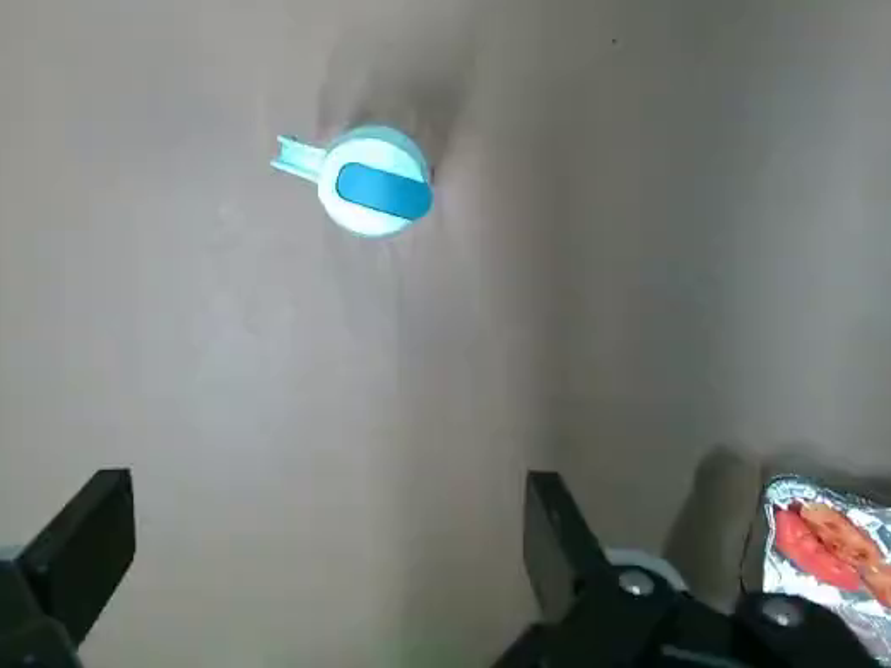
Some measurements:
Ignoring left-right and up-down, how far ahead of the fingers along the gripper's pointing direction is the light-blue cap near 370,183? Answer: ~218 millimeters
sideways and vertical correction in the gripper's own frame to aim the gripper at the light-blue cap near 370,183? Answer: right by 5 millimeters, then up by 69 millimeters
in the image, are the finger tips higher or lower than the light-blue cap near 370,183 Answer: lower
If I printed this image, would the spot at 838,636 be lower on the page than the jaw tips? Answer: yes
